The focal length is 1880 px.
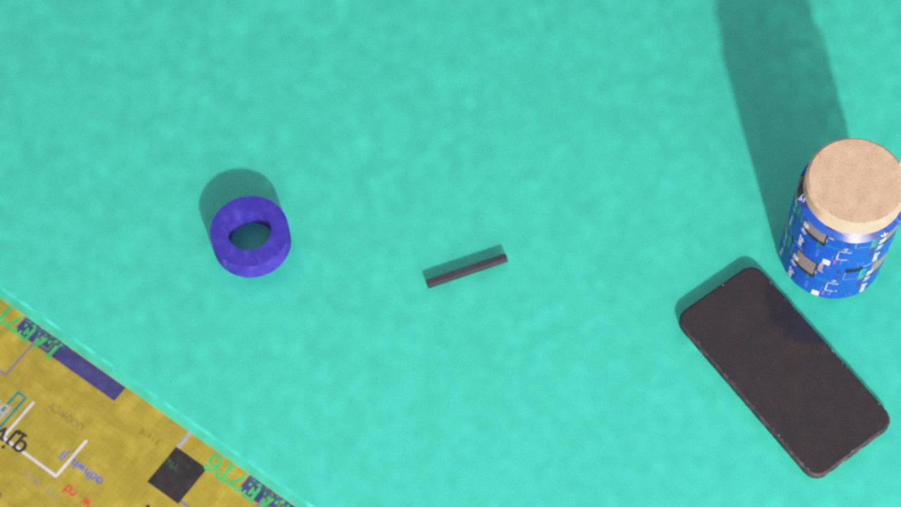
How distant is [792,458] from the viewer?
1.303 meters

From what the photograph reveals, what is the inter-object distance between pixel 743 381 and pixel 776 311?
0.060m

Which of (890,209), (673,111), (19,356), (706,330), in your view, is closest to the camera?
(890,209)

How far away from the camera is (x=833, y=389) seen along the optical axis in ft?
4.330

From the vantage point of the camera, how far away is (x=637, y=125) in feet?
4.679

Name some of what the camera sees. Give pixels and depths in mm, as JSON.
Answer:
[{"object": "jar", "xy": [842, 218], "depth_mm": 1258}, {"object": "phone", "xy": [784, 372], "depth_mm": 1326}]

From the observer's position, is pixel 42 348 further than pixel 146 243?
Yes

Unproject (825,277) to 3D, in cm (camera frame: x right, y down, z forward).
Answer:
(26.4, 1.7, 132.6)

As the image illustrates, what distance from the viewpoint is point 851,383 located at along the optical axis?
132.2 cm

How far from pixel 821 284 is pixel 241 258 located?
41.5 centimetres

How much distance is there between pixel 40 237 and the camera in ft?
4.576

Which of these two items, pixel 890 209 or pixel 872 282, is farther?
pixel 872 282

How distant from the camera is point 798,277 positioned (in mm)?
1348

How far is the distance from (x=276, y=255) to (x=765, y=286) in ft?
1.159

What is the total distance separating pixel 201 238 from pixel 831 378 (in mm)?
467

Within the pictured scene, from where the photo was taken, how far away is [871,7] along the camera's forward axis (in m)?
1.468

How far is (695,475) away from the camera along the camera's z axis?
1.303 metres

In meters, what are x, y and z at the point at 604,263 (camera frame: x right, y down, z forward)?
(0.112, 0.007, 1.376)
